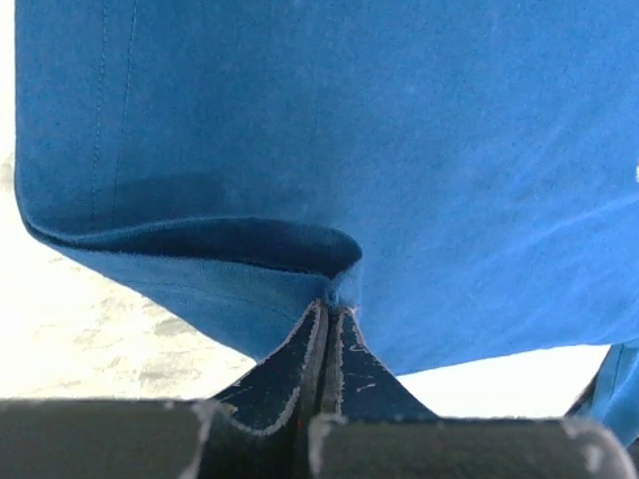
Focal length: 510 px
- farther-by the surface at (332, 217) vs the surface at (358, 42): 0.034 m
- estimated 3D distance, the surface at (427, 230) to the surface at (243, 210): 0.084 m
- sensor-to-surface at (282, 90) distance: 0.158 m
- distance between the surface at (49, 161) and the surface at (332, 217): 0.093 m
- nearer of the surface at (477, 317) and the surface at (427, 230): the surface at (427, 230)
